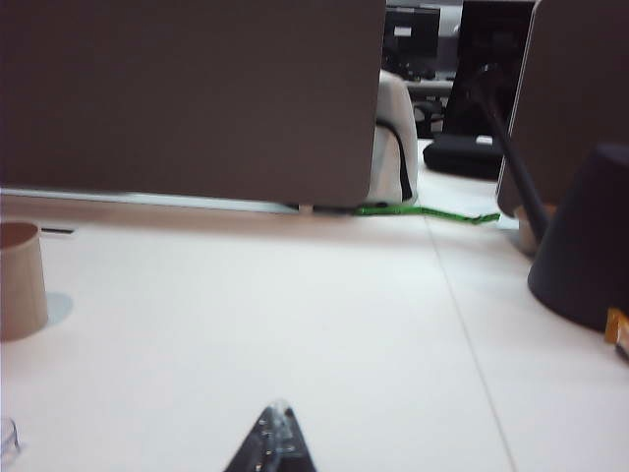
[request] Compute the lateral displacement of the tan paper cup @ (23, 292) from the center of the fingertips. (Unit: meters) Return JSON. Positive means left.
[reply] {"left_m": 0.264}
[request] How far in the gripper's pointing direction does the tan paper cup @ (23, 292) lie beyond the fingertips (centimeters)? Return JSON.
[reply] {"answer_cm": 25.0}
